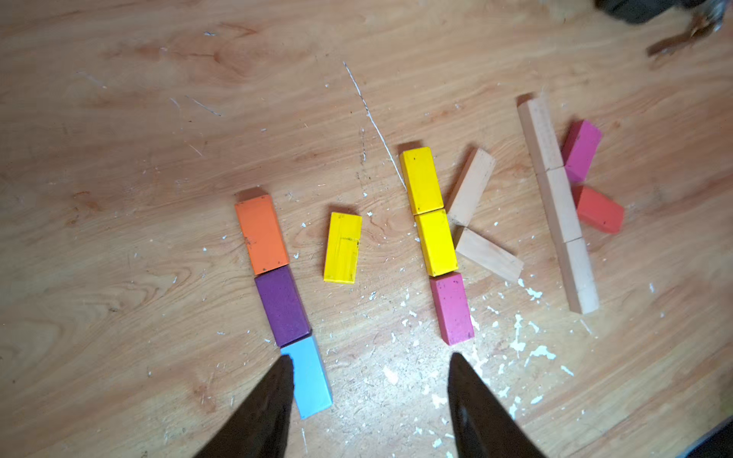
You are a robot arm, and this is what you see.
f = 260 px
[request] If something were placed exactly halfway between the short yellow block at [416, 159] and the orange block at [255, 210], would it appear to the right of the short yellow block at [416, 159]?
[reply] no
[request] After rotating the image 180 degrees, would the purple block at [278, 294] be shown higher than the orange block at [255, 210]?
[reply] yes
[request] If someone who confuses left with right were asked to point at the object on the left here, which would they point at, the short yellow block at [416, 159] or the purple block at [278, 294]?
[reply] the short yellow block
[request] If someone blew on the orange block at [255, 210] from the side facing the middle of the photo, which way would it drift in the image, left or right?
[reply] left
